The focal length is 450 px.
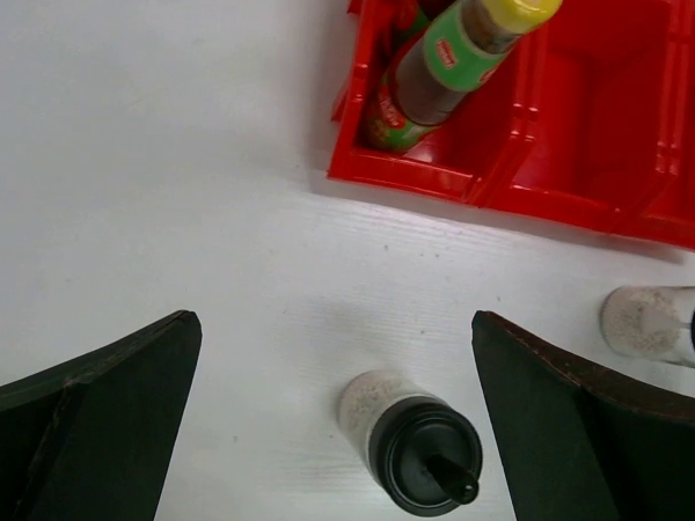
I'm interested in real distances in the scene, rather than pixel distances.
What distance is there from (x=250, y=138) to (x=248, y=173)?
0.026 meters

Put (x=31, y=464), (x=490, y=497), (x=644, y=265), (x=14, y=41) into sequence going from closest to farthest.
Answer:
(x=31, y=464) < (x=14, y=41) < (x=490, y=497) < (x=644, y=265)

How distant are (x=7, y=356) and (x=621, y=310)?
1.533 feet

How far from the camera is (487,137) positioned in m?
0.329

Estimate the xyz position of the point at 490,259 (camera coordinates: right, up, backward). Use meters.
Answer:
(0.119, 0.000, -0.377)

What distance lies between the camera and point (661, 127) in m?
0.327

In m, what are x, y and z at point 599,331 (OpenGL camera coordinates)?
(0.224, -0.063, -0.397)

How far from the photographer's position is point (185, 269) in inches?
12.76

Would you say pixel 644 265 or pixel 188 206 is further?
pixel 644 265

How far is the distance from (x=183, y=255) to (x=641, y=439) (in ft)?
1.008

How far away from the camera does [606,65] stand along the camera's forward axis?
0.391 meters

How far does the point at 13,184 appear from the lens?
0.997ft

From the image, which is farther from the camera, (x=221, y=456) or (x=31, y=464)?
(x=221, y=456)

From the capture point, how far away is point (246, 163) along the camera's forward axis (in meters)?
0.337

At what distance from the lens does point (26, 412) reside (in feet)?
0.232

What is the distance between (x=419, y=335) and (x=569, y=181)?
0.630ft

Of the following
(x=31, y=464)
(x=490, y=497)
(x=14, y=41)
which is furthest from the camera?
(x=490, y=497)

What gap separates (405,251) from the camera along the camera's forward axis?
1.184 ft

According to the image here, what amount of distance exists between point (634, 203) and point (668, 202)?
0.348 ft

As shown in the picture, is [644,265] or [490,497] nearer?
[490,497]

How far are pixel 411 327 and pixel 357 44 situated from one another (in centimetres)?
20.6

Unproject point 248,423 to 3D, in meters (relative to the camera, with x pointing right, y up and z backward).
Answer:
(-0.072, -0.119, -0.328)

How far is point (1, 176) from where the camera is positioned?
303mm
